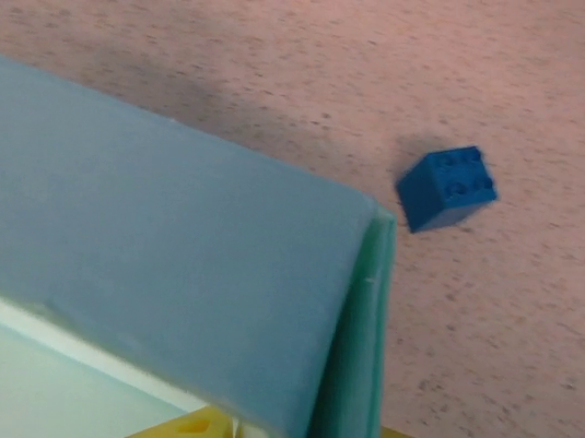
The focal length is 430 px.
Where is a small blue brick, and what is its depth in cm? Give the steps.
Location: (449, 185)
Edge pixels: (402, 201), (488, 173)
Size in the image = √((488 − 402)² + (201 − 173)²) = 90 px
True size ≈ 4.6 cm
Distance = focal length × true size / size in the image = 430 × 4.6 / 90 = 22.0 cm
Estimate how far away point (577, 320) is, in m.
0.248
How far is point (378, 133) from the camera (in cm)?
26.4
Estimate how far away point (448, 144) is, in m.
0.269
